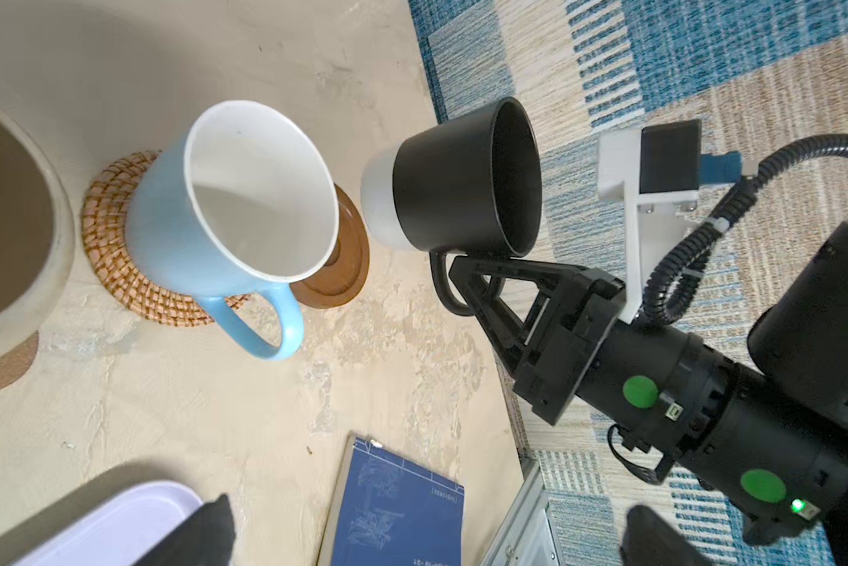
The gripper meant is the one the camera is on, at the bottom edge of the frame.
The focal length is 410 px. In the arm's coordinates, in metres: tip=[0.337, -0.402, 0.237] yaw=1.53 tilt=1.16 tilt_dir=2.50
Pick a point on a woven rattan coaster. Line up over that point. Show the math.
Woven rattan coaster: at (153, 301)
Going straight down, the gripper lands at: (103, 502)
Error right in the image ≈ 0.000 m
Error up in the image ≈ 0.102 m
Image right, in the arm's axes = (cos(yaw), sin(yaw)) = (cos(1.53), sin(1.53)) = (0.041, 0.999)
Image up, in the arm's axes = (-sin(yaw), cos(yaw)) = (-0.999, 0.041)
Move = error right × image right + error up × image up = 0.000 × (0.041, 0.999) + 0.102 × (-0.999, 0.041) = (-0.102, 0.004) m
Goal = tip + move = (0.337, -0.402) + (-0.102, 0.004) = (0.235, -0.398) m
Distance to move = √((-0.102)² + 0.004²) = 0.102 m
Already lined up (within 0.02 m)? 0.102 ≥ 0.02, so no
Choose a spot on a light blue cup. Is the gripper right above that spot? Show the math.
Light blue cup: at (217, 251)
Going straight down, the gripper lands at: (103, 502)
Error right in the image ≈ -0.014 m, ignoring height (the point only appears right of the landing spot because of the viewpoint)
Error up in the image ≈ 0.095 m
Image right, in the arm's axes = (cos(yaw), sin(yaw)) = (cos(1.53), sin(1.53)) = (0.041, 0.999)
Image up, in the arm's axes = (-sin(yaw), cos(yaw)) = (-0.999, 0.041)
Move = error right × image right + error up × image up = -0.014 × (0.041, 0.999) + 0.095 × (-0.999, 0.041) = (-0.095, -0.010) m
Goal = tip + move = (0.337, -0.402) + (-0.095, -0.010) = (0.242, -0.412) m
Distance to move = √((-0.095)² + (-0.010)²) = 0.096 m
Lined up (within 0.02 m)? 0.096 ≥ 0.02, so no
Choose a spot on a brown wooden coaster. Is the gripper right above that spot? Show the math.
Brown wooden coaster: at (334, 284)
Going straight down, the gripper lands at: (103, 502)
Error right in the image ≈ 0.130 m
Error up in the image ≈ 0.156 m
Image right, in the arm's axes = (cos(yaw), sin(yaw)) = (cos(1.53), sin(1.53)) = (0.041, 0.999)
Image up, in the arm's axes = (-sin(yaw), cos(yaw)) = (-0.999, 0.041)
Move = error right × image right + error up × image up = 0.130 × (0.041, 0.999) + 0.156 × (-0.999, 0.041) = (-0.151, 0.136) m
Goal = tip + move = (0.337, -0.402) + (-0.151, 0.136) = (0.186, -0.266) m
Distance to move = √((-0.151)² + 0.136²) = 0.203 m
Lined up (within 0.02 m)? 0.203 ≥ 0.02, so no
